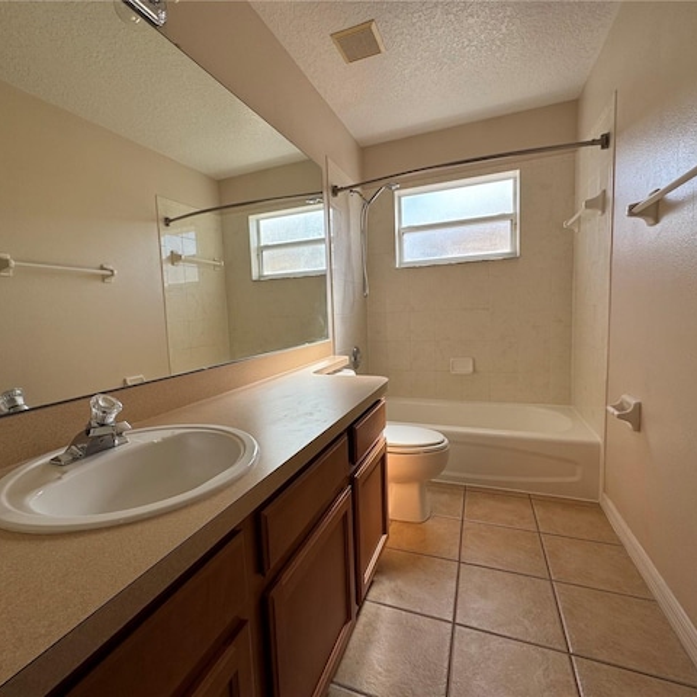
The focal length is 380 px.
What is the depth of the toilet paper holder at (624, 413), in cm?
154.6
